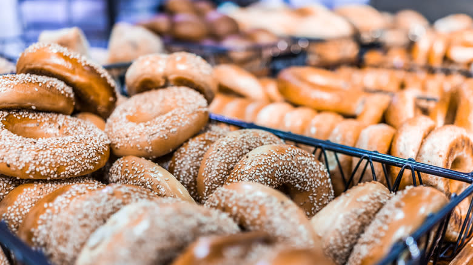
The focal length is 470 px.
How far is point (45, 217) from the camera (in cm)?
43.3
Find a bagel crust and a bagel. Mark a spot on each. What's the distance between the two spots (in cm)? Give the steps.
Bagel crust: at (287, 175), depth ≈ 51.2 cm
Bagel: at (263, 212), depth ≈ 40.8 cm
Offset across the image ≈ 3.9 cm
Depth offset = 51.2 - 40.8 = 10.4 cm
Total distance = √(offset across the image² + depth offset²) = √(3.9² + 10.4²) = 11.1 cm
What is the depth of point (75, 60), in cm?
59.5
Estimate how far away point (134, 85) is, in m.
0.684
